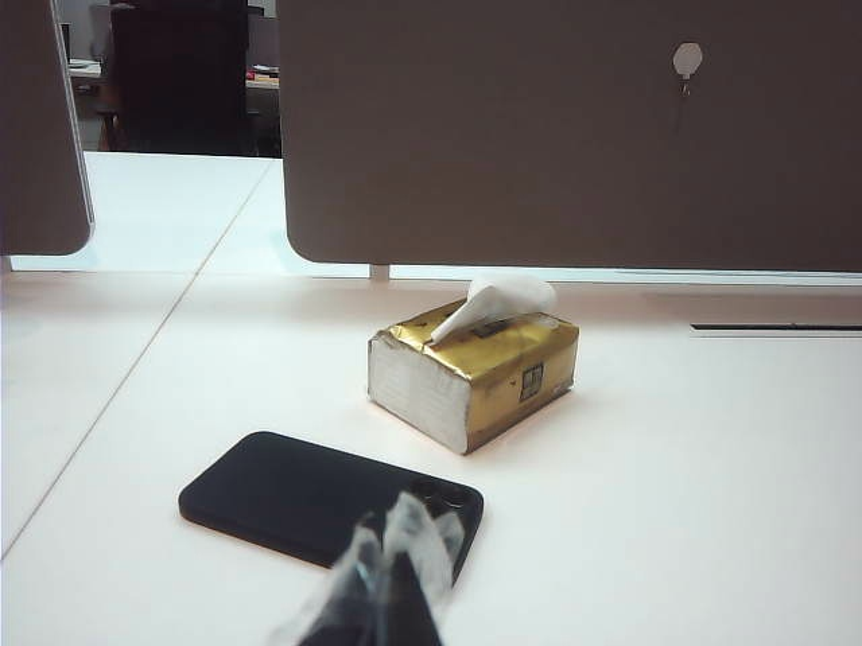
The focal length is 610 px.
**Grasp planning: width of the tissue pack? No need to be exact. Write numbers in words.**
nine centimetres

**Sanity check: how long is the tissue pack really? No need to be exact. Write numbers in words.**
fifteen centimetres

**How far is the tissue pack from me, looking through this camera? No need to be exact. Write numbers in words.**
thirty-nine centimetres

